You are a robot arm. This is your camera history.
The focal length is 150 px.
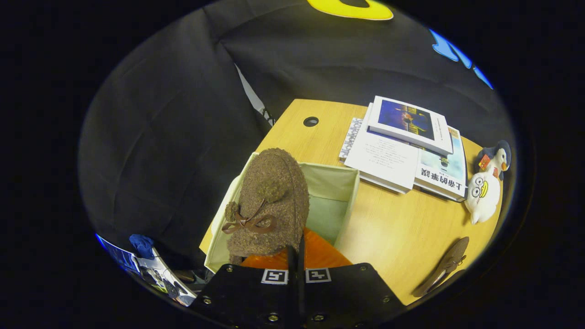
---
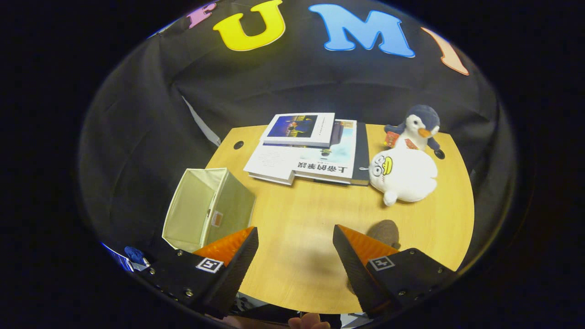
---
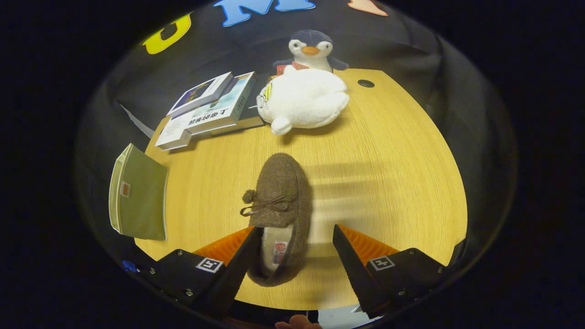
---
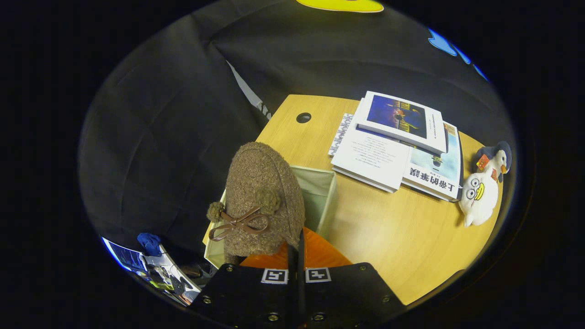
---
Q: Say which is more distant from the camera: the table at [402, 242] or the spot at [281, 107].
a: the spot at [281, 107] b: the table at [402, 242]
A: a: the spot at [281, 107]
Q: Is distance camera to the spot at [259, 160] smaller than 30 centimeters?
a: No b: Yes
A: b: Yes
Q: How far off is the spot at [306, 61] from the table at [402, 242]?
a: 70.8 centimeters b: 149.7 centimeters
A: a: 70.8 centimeters
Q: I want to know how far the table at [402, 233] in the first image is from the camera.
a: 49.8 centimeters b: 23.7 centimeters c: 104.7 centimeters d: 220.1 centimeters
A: b: 23.7 centimeters
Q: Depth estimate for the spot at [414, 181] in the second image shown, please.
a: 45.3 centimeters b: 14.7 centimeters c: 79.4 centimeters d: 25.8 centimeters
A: d: 25.8 centimeters
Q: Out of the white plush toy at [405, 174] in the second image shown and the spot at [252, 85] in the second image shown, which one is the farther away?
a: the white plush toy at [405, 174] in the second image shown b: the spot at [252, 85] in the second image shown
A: b: the spot at [252, 85] in the second image shown
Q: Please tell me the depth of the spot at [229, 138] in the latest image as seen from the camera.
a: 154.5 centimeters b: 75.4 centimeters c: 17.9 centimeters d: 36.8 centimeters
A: b: 75.4 centimeters
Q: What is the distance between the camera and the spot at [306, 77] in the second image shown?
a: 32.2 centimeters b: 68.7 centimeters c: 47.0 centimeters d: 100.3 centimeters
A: c: 47.0 centimeters
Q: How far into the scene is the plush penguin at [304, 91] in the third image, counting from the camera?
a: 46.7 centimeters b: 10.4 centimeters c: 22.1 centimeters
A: c: 22.1 centimeters
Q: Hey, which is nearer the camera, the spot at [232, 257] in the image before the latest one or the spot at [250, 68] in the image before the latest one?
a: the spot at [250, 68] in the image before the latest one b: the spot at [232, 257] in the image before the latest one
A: b: the spot at [232, 257] in the image before the latest one
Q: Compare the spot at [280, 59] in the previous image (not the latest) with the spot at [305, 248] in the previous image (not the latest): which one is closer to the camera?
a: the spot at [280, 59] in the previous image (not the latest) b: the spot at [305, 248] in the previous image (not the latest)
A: b: the spot at [305, 248] in the previous image (not the latest)
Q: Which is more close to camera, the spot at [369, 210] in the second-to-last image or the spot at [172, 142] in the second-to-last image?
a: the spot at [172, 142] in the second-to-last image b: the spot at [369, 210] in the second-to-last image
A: b: the spot at [369, 210] in the second-to-last image
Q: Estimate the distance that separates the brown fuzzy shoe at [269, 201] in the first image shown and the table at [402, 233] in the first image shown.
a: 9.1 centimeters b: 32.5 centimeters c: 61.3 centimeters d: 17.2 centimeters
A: b: 32.5 centimeters
